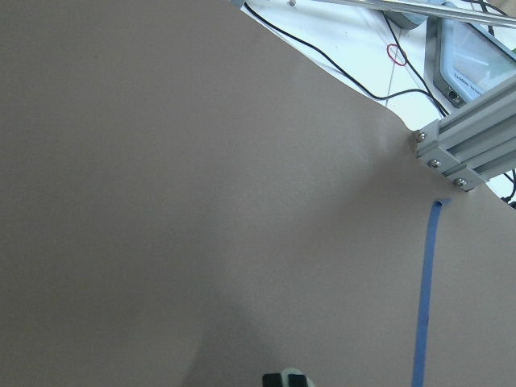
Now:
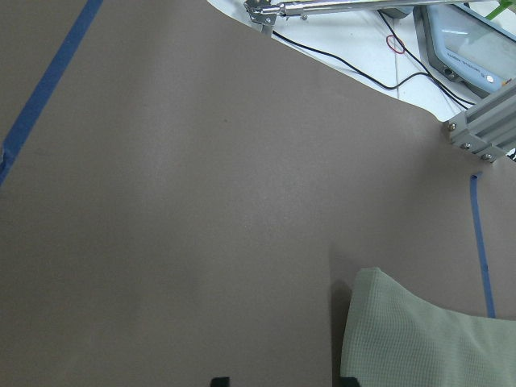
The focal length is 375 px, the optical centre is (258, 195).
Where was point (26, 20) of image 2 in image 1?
out of view
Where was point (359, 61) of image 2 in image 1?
[347, 62]
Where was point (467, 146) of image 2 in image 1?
[435, 163]
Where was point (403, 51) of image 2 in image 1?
[404, 63]
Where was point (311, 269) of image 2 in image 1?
[152, 268]
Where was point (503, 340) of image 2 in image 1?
out of view
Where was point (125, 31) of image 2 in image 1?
out of view
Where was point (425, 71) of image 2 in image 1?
[425, 89]
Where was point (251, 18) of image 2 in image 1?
out of view
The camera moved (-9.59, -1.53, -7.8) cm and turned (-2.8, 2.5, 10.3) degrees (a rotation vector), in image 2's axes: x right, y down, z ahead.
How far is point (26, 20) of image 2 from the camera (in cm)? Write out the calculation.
Same point in image 1: out of view, so can't triangulate
Depth ≈ 25.6 cm
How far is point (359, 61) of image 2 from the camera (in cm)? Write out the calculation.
Same point in image 1: (347, 62)
Lens distortion: small
Corrected for the turn = (347, 62) rotated by (2.8, -2.5, -10.3) degrees = (304, 30)
Shift in x = 304 - 359 = -55 px
Pixels from centre = 304 - 258 = 46 px
Depth = (focal length * move right - pixels from centre * move ahead) / shift = (375 * (-9.59) - 46 * (-7.8)) / (-55) = (-3596.25 - (-358.8)) / (-55) = -3237.45 / (-55) = 58.9 cm
